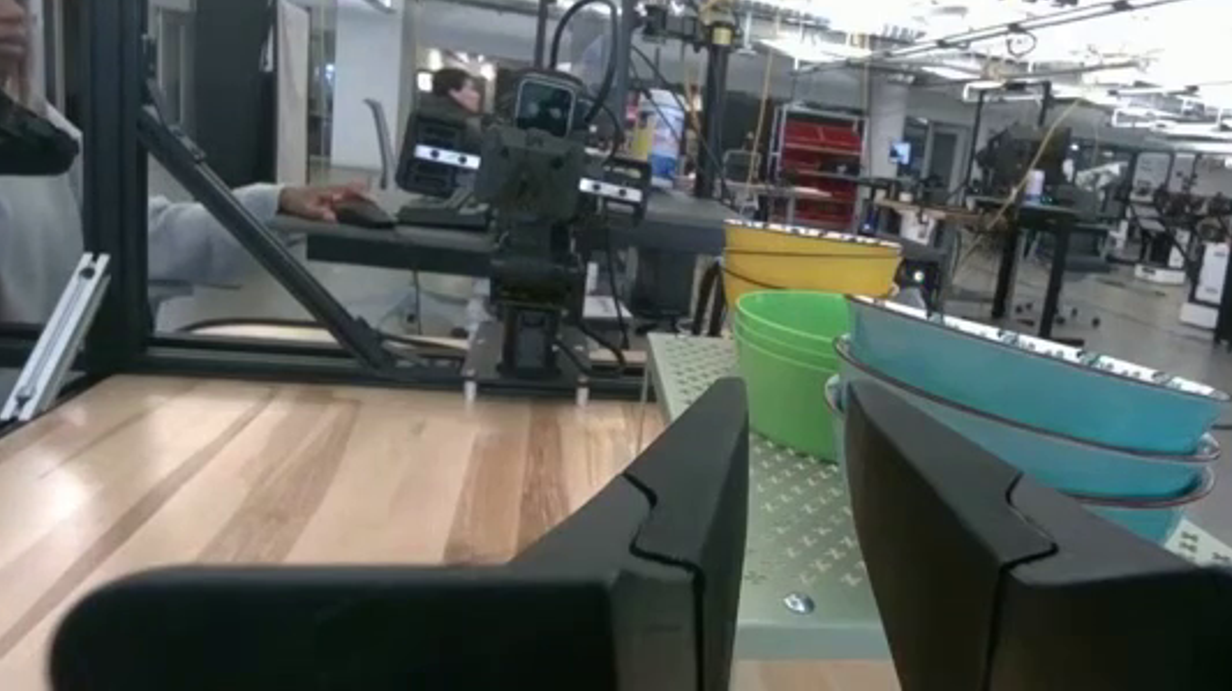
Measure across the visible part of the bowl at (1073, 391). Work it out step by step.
Real size ~ 10.6 cm
Opposite edges: (850, 333), (1208, 427)
Size in the image = sqrt((1208 - 850)**2 + (427 - 333)**2) = 370 px
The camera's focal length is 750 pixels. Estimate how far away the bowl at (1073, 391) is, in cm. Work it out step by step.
Depth = focal length * real size / size in the image = 750 * 10.6 / 370 = 21.5 cm
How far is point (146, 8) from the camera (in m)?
0.639
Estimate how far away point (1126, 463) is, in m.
0.210
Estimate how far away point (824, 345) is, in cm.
32.0
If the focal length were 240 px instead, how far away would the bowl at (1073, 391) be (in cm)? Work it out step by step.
Depth = focal length * real size / size in the image = 240 * 10.6 / 370 = 6.9 cm
